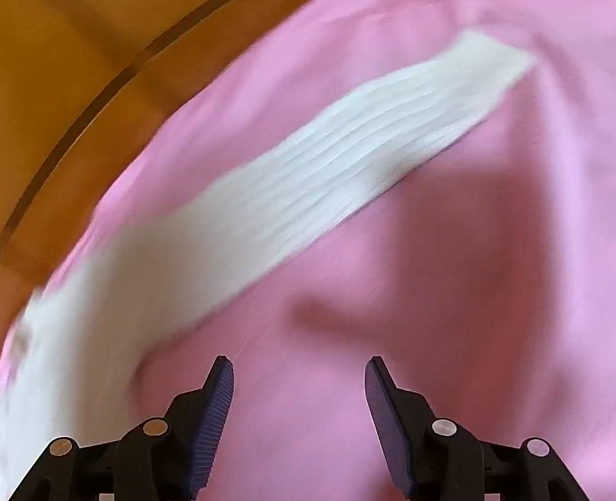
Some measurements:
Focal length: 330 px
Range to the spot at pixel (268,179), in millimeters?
269 mm
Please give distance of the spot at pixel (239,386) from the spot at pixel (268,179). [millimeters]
164 mm
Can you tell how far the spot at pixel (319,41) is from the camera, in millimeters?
356 mm
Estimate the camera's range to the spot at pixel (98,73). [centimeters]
35.1 cm
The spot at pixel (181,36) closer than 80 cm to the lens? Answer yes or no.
yes
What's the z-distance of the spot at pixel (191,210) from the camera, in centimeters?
29.0 cm
